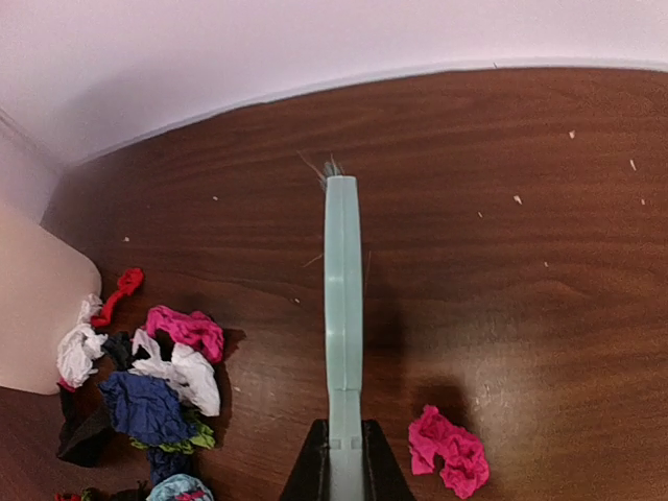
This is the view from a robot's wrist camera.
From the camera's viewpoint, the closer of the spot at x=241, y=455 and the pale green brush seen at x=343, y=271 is the pale green brush seen at x=343, y=271.
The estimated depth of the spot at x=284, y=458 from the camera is 213 mm.
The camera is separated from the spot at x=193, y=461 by 231 mm.
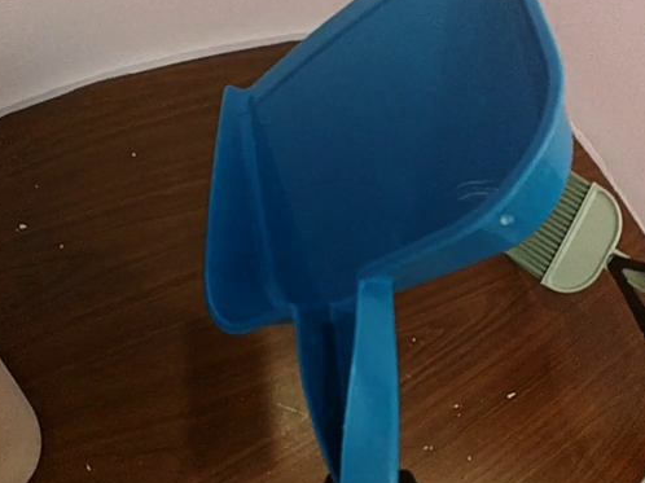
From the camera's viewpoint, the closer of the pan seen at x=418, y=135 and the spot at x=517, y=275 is the pan seen at x=418, y=135.
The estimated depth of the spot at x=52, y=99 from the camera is 454 mm.
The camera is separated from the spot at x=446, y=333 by 394 mm.
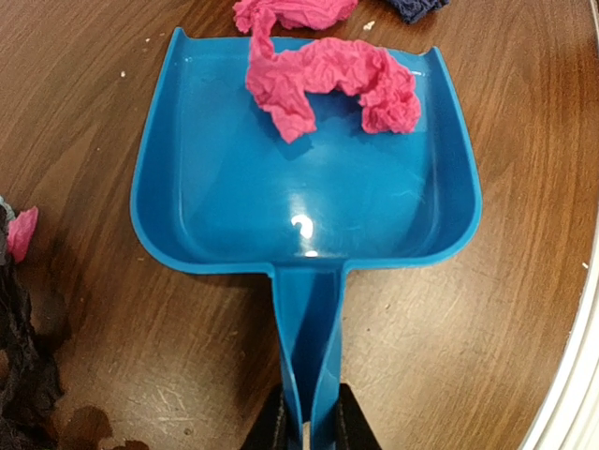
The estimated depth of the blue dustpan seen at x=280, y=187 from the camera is 115 mm.
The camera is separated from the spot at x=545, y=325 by 130 mm.
